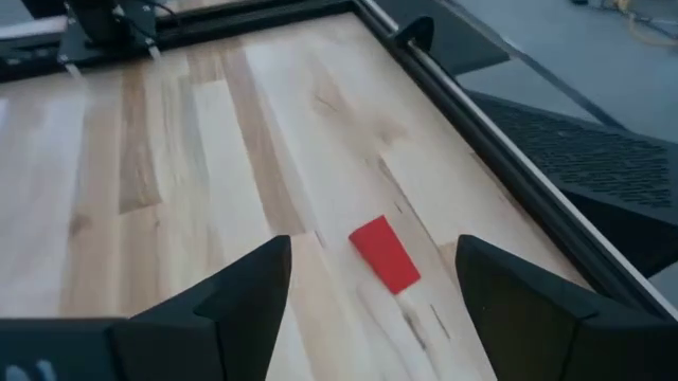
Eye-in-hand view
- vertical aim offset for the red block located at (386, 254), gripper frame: 4 in down
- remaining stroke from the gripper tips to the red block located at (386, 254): 6 in
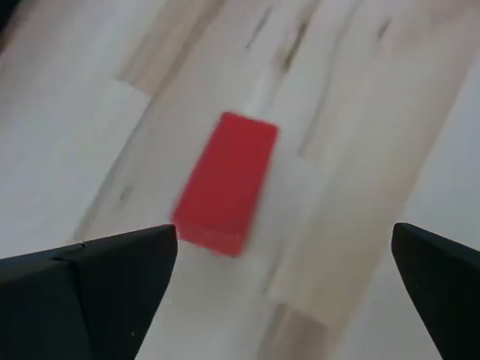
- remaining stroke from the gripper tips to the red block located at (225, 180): 1 in
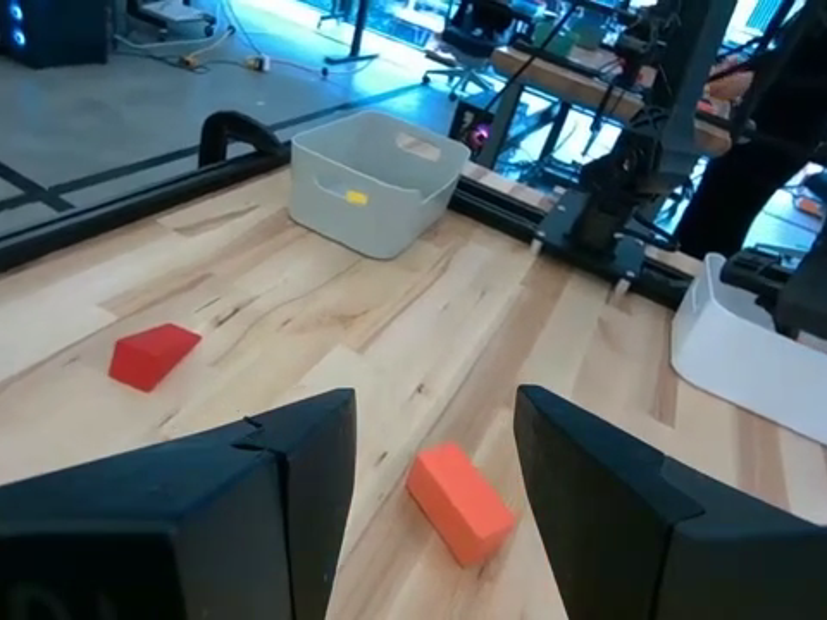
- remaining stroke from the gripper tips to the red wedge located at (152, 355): 9 in
